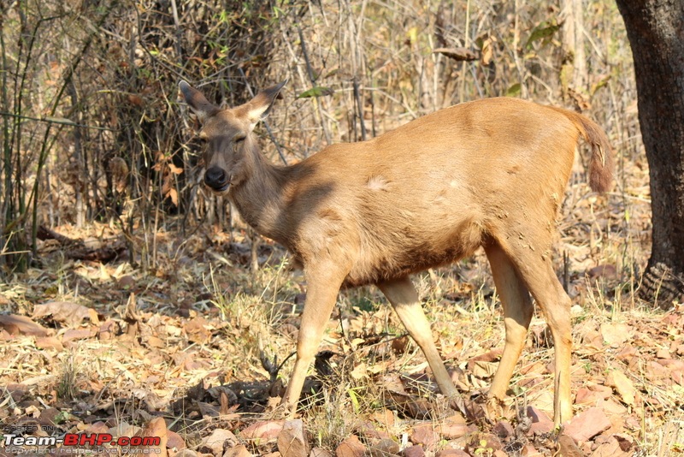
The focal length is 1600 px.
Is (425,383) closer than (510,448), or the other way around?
(510,448)

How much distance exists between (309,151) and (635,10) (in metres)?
6.53

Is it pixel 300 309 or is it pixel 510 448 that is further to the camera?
pixel 300 309

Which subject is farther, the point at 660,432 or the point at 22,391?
the point at 22,391

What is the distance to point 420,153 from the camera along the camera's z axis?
11070 millimetres

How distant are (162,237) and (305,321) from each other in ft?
28.8

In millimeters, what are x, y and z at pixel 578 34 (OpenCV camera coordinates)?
(3265, -2675, 22047)

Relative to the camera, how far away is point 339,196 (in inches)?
442

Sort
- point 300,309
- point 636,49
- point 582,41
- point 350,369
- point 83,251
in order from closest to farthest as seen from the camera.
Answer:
point 350,369
point 636,49
point 300,309
point 83,251
point 582,41

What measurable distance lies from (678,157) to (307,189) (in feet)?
10.7

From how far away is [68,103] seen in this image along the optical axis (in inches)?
734

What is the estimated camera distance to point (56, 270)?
17234 mm

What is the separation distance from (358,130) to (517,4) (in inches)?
160

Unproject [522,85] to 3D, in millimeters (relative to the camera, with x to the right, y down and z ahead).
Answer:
(2067, -1637, 18250)

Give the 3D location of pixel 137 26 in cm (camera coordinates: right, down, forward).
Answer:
(-213, -209, 1659)

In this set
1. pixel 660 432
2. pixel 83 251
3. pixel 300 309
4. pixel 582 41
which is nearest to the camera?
pixel 660 432

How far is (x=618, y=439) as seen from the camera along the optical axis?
363 inches

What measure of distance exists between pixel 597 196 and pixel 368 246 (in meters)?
10.0

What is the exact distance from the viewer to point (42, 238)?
19156 mm

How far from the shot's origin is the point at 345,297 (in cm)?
1555

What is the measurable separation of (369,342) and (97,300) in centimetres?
483

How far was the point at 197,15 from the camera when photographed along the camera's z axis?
693 inches

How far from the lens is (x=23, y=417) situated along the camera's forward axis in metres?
10.2
